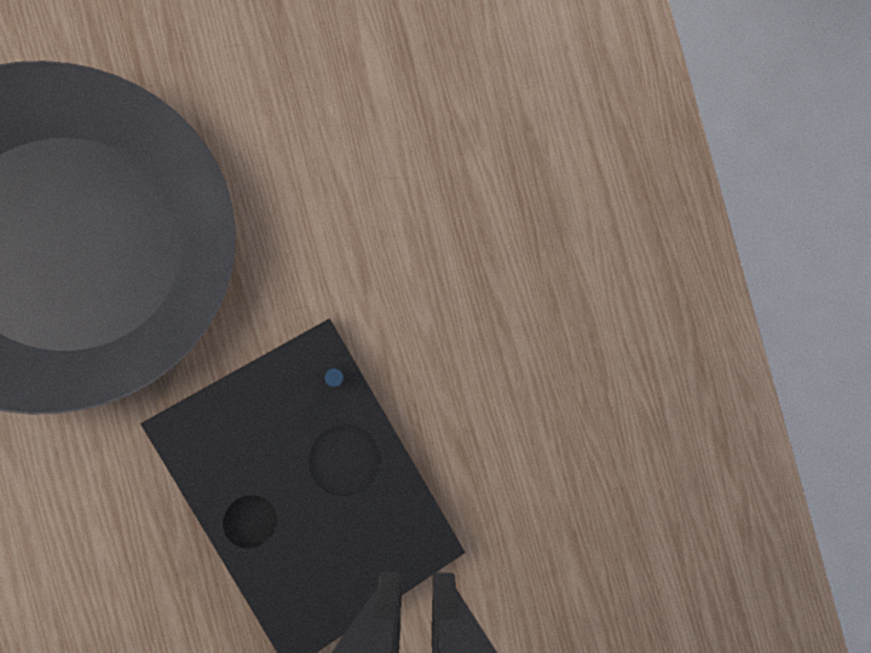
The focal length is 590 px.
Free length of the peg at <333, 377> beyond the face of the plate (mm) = 20 millimetres
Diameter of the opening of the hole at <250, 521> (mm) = 34 millimetres
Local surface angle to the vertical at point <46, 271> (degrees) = 90 degrees
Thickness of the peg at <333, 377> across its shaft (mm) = 11 millimetres
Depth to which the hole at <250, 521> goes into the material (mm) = 11 millimetres
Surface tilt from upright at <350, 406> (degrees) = 90 degrees
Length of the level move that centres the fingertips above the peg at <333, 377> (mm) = 51 millimetres
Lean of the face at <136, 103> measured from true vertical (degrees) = 54 degrees
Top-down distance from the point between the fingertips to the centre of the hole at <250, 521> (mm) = 85 millimetres
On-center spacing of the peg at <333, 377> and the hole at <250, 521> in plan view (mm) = 108 millimetres
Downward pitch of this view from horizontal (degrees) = 79 degrees
